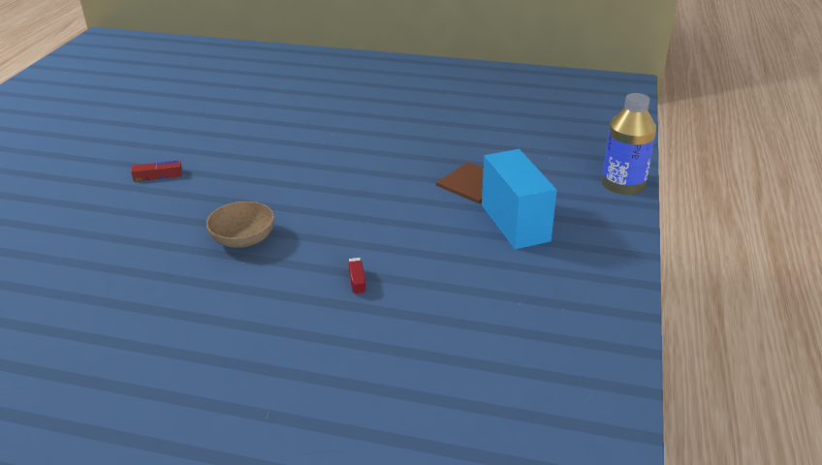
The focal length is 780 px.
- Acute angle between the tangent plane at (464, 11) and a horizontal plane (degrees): 90
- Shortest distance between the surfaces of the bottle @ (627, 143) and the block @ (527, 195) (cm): 13
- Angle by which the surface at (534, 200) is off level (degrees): 90
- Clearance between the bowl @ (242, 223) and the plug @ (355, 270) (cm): 11
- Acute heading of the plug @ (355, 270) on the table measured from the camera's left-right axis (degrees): 81
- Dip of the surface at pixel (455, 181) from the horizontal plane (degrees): 0
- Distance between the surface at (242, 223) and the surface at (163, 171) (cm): 18
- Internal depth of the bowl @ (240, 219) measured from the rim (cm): 3
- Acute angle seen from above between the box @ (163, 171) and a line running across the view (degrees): 11
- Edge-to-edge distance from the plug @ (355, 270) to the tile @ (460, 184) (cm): 20
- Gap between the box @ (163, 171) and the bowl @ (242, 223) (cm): 15
